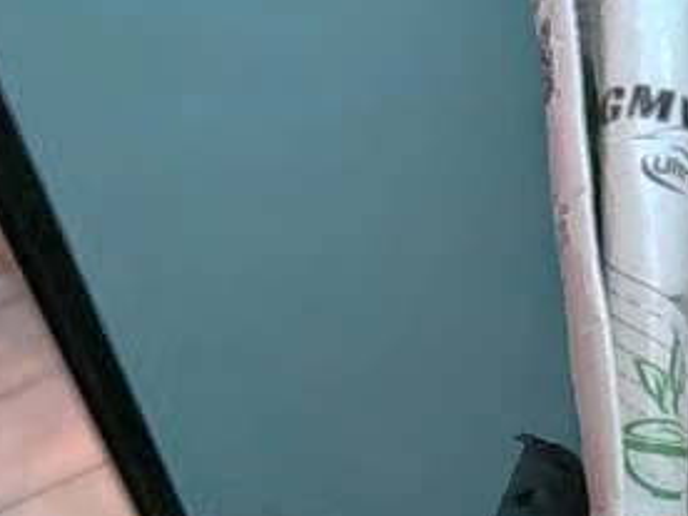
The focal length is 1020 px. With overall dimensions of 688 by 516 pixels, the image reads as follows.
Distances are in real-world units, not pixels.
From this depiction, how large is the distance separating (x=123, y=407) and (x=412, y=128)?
334mm

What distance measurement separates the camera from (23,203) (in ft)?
2.54

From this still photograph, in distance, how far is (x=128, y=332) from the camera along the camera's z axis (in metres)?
0.84

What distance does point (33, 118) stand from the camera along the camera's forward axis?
2.451 feet

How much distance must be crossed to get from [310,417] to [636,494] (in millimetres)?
885

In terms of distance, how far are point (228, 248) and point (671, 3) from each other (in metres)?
0.76

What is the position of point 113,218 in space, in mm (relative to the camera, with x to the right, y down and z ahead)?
(-169, -28, 801)

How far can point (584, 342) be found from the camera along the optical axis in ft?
0.26

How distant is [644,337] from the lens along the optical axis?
0.08 metres

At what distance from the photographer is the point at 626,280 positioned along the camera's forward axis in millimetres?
83

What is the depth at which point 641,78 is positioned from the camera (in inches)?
3.72

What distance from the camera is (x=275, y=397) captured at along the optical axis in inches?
36.20

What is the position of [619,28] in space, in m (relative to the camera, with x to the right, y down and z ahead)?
(0.027, -0.022, 0.098)

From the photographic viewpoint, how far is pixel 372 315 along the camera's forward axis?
93.1cm

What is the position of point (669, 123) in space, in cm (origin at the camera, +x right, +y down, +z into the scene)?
(3.0, -1.3, 9.2)

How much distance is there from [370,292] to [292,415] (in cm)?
13.3
